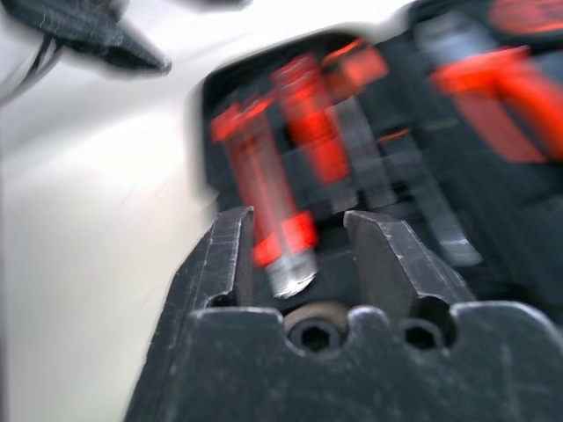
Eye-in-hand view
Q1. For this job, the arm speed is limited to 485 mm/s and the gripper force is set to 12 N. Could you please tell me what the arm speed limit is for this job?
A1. The arm speed limit is 485 mm/s.

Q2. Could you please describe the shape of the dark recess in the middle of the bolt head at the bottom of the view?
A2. It looks hexagonal, like a socket for a hex key.

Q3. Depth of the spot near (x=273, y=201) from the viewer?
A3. It's roughly 204 mm from the lens.

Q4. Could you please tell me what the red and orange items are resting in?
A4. A black tray or case

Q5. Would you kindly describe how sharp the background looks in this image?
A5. Blurry and out of focus

